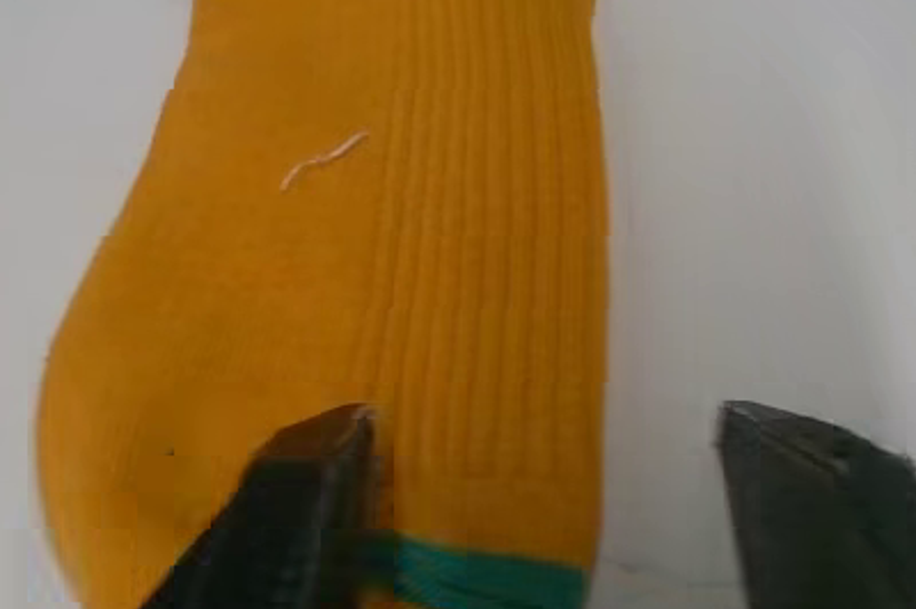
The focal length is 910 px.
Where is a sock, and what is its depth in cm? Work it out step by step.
Pixel: (362, 220)
Edge pixels: (86, 281), (602, 321)
Span in pixels = sqrt((602 - 86)^2 + (321 - 281)^2) = 518 px
Actual span: about 6.9 cm
Depth = focal length * actual span / span in pixels = 910 * 6.9 / 518 = 12.1 cm
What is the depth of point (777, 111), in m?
0.124
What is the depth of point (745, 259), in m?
0.115
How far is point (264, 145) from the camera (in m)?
0.131
